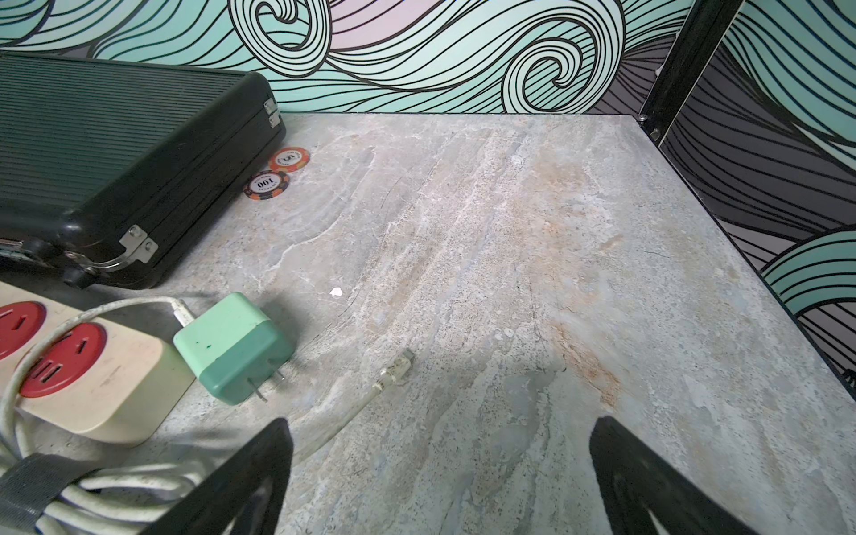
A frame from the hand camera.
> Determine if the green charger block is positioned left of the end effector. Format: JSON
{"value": true}
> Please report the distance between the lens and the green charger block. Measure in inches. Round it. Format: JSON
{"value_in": 6}
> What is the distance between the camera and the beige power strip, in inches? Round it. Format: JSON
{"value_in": 6}
